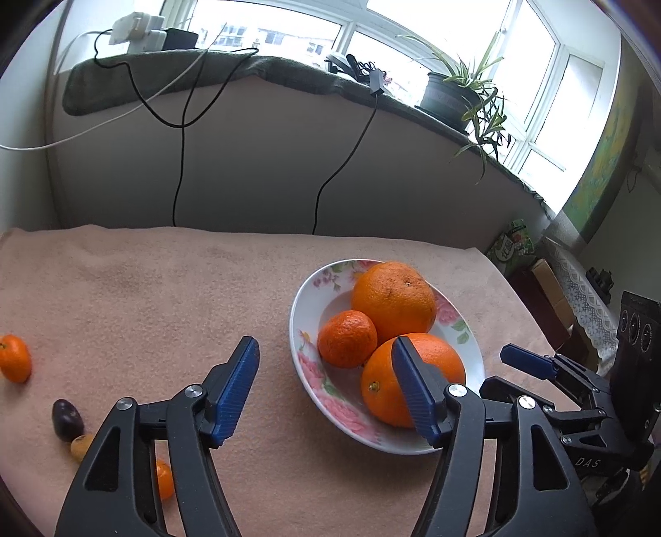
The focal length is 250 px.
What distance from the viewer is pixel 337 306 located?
21.1 centimetres

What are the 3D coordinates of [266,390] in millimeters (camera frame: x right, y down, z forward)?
(-40, 77, 155)

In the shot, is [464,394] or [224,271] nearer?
[464,394]

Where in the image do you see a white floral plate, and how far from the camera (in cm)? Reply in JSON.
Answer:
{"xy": [305, 326], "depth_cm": 17.4}

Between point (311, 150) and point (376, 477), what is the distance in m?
0.397

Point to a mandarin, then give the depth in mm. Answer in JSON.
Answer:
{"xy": [347, 338], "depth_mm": 153}

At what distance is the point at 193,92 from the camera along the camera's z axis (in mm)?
234

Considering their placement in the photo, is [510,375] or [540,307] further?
[540,307]

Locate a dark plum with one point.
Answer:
(66, 419)

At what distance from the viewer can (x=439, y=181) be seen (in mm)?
477

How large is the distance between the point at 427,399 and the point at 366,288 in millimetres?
121

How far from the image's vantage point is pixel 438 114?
43.3 cm

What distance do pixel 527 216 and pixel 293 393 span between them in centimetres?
99.0

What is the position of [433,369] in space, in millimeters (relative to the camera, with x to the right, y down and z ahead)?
(42, 37, 87)

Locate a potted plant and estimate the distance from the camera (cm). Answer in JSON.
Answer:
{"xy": [454, 95], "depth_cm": 38.4}

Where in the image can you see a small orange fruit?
(165, 479)

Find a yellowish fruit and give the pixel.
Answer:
(80, 448)

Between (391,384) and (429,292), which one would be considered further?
(429,292)

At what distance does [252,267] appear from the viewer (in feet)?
0.761

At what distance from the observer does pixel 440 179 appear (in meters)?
0.473

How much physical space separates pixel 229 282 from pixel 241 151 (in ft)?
0.701

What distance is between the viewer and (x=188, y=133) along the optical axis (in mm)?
269

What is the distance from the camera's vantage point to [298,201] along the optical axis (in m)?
0.408
